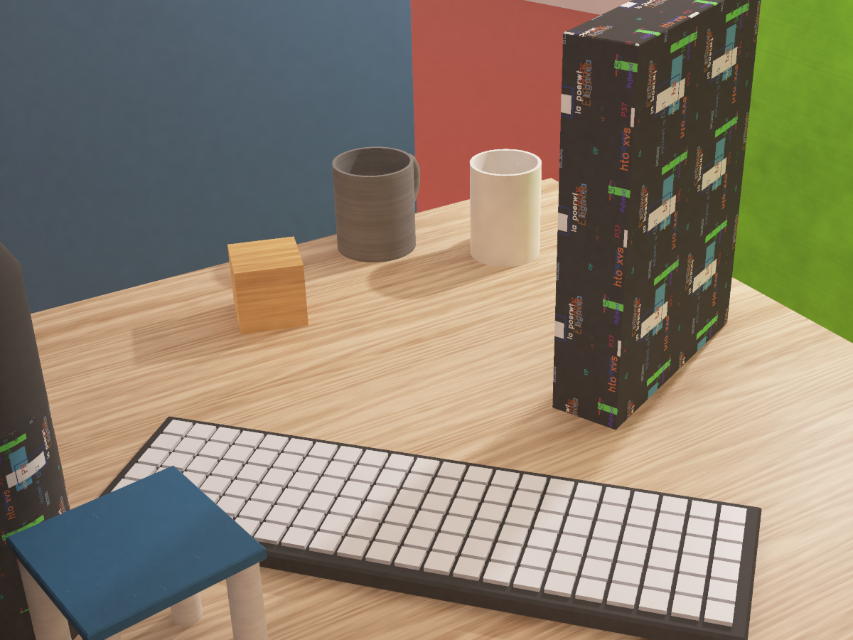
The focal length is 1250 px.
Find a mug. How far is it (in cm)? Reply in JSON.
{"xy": [505, 207], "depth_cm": 114.0}
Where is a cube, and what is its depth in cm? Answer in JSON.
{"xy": [268, 285], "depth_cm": 105.3}
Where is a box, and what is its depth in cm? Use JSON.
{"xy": [647, 195], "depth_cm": 85.9}
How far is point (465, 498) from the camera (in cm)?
83.3
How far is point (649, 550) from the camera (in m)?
0.784
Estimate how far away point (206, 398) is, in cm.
98.0
